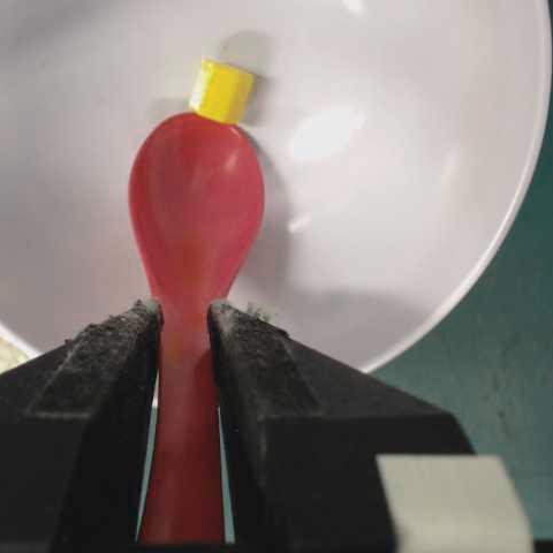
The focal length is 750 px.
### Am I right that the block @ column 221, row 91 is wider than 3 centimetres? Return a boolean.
false

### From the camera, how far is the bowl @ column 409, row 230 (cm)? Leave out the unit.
19.3

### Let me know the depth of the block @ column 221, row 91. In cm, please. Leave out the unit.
20.1

